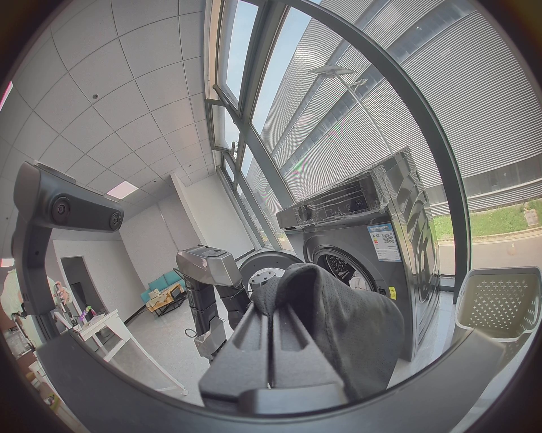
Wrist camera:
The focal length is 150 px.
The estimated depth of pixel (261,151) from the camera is 1.71 m.
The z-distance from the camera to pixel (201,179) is 4.70 m.
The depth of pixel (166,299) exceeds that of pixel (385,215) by 2.41 m.
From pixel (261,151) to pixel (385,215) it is 1.68 m.
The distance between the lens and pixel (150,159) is 2.49 m.
